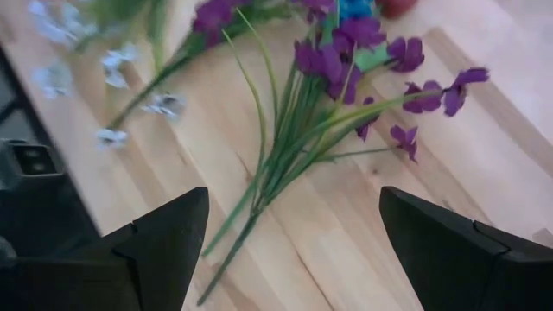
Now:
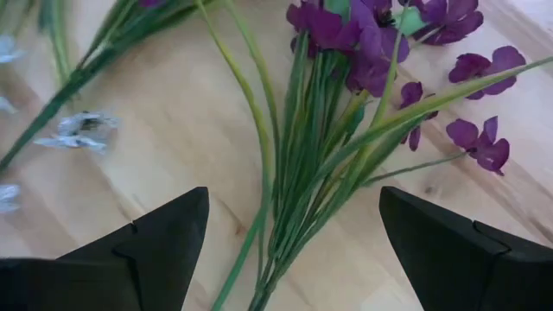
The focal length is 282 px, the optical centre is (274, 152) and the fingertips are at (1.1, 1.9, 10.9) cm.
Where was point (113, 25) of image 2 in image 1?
[188, 43]
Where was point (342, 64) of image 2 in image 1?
[321, 81]
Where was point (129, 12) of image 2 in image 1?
[199, 34]
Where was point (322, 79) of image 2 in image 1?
[306, 90]
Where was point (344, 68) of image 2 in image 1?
[323, 84]
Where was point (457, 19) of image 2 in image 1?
[411, 56]
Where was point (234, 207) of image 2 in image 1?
[247, 164]
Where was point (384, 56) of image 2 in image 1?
[342, 80]
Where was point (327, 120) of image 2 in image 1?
[307, 115]
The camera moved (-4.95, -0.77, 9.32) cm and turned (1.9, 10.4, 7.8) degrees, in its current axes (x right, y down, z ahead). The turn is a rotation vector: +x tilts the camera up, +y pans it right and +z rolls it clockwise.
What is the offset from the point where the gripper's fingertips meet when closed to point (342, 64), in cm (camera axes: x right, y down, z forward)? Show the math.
Same point in image 1: (321, 81)
Lens distortion: small
With the camera's turn undone = (321, 81) rotated by (-1.9, -10.4, -7.8) degrees = (260, 89)
Shift in x = 260 - 342 = -82 px
Pixels from centre = 260 - 274 = -14 px
Depth = (focal length * move right - pixels from centre * move ahead) / shift = (282 * (-4.95) - (-14) * 9.32) / (-82) = (-1395.9 - (-130.48)) / (-82) = -1265.42 / (-82) = 15.4 cm
Right of the camera = (x - centre x) * depth / focal length = (342 - 274) * 15.4 / 282 = 3.7 cm
Down from the camera = (y - centre y) * depth / focal length = (64 - 152) * 15.4 / 282 = -4.8 cm
Offset = (right, down, depth) - fingertips = (3.7, -4.8, 15.4) - (1.1, 1.9, 10.9) = (2.6, -6.7, 4.5) cm
Between the fingers? no
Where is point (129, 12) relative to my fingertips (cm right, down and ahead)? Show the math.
Same point in image 1: (199, 34)
Lens distortion: small
With the camera's turn undone = (199, 34) rotated by (-1.9, -10.4, -7.8) degrees = (126, 52)
Shift in y = 52 - 12 = 40 px
Pixels from centre = 52 - 152 = -100 px
Depth = (focal length * move down - pixels from centre * move ahead) / shift = (282 * (-0.77) - (-100) * 9.32) / 40 = (-217.14 - (-932)) / 40 = 714.86 / 40 = 17.9 cm
Right of the camera ≈ -9.4 cm
Down from the camera ≈ -9.1 cm
Offset = (right, down, depth) - fingertips = (-9.4, -9.1, 17.9) - (1.1, 1.9, 10.9) = (-10.5, -11.0, 7.0) cm
Between the fingers? no
